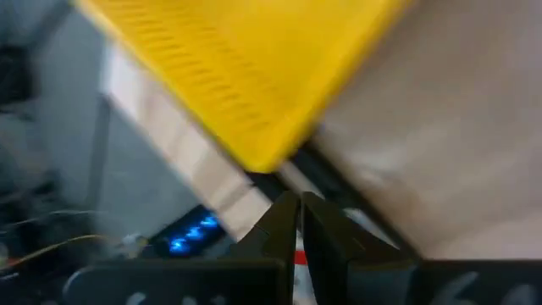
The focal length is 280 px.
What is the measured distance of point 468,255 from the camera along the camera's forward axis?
0.713 feet

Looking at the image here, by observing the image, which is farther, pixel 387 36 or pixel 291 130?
pixel 387 36

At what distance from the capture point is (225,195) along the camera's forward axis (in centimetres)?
31.8

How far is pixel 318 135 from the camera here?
0.24m

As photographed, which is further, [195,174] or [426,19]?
[195,174]

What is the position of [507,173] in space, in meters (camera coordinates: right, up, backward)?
(0.156, -0.012, -0.181)

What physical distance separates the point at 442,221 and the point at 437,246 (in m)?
0.03

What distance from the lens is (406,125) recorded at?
0.662ft

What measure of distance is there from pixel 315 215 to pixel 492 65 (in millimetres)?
161

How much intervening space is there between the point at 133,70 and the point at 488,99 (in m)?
0.36

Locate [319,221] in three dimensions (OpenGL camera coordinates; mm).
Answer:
(13, -19, -77)

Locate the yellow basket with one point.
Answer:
(246, 69)

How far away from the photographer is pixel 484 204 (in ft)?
0.64

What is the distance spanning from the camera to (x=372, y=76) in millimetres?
200

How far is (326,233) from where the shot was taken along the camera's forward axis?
0.231 feet

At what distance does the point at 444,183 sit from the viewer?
20.4 centimetres

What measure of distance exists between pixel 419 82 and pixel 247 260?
0.631 ft
